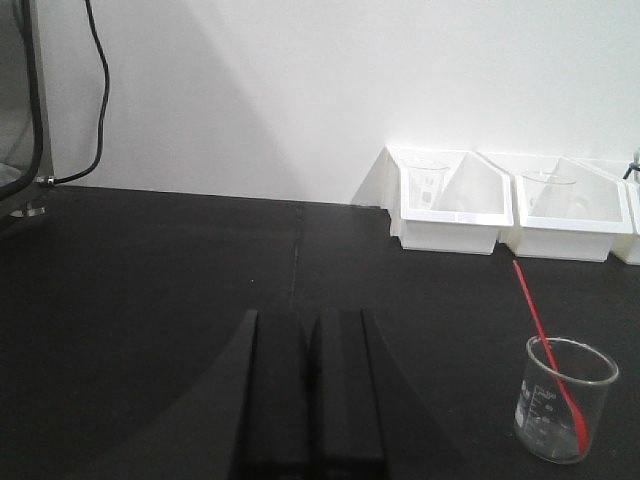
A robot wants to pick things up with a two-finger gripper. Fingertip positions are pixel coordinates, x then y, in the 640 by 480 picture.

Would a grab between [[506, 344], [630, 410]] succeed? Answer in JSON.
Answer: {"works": true}

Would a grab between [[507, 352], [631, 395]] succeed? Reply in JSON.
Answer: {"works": true}

